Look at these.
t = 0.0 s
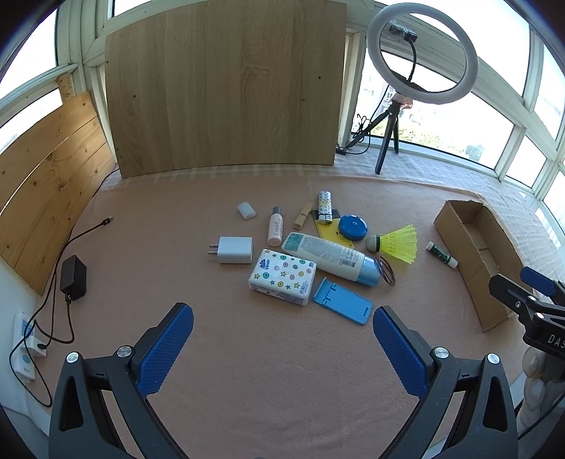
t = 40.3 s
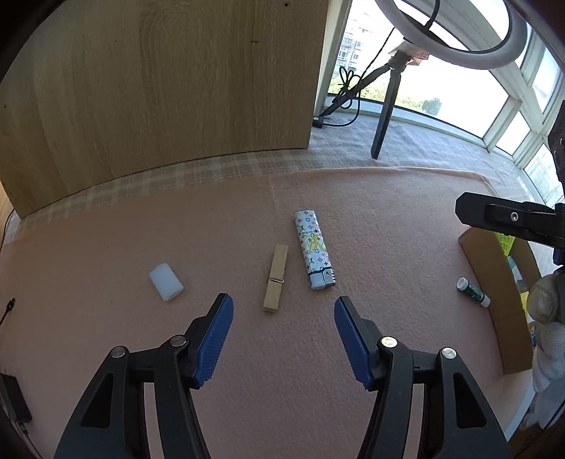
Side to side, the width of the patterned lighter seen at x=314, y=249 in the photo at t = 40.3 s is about 0.023 metres.
